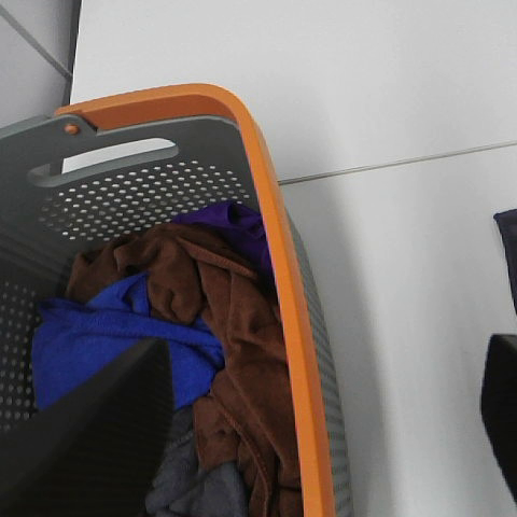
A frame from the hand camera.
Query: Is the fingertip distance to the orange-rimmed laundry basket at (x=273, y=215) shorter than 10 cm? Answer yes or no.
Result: no
